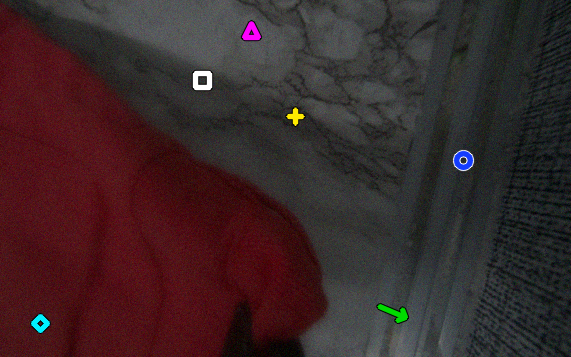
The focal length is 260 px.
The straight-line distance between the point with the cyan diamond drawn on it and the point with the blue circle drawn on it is 25.4 centimetres.
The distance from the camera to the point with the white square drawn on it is 14.8 centimetres.
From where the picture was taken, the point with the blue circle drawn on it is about 16.8 centimetres away.
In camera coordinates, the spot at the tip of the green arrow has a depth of 16.7 centimetres.
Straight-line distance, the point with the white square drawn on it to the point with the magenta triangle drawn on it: 3.9 centimetres.
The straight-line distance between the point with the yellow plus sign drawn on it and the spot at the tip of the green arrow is 13.0 centimetres.
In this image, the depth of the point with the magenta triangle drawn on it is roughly 14.7 centimetres.
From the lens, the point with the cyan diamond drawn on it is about 12.9 centimetres away.
